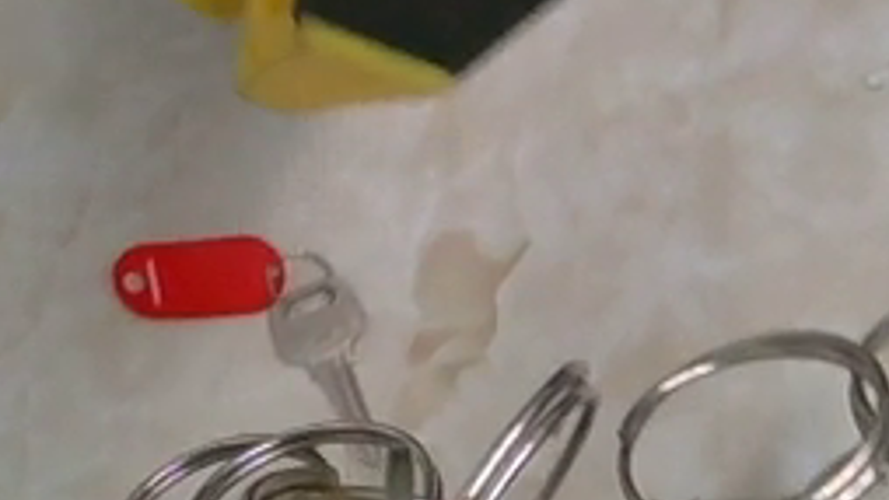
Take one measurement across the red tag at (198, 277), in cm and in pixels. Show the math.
Physical span ≈ 4.9 cm
Edges: (113, 285), (284, 271)
Span in the image = √((284 - 113)² + (285 - 271)²) = 172 px
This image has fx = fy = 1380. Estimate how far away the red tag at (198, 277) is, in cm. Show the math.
Depth = focal length · physical span / span in the image = 1380 · 4.9 / 172 = 39.3 cm
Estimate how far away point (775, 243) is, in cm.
35.8
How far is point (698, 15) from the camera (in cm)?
39.4
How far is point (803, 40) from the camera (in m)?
0.383
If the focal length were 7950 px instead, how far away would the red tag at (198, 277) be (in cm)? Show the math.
Depth = focal length · physical span / span in the image = 7950 · 4.9 / 172 = 226.5 cm
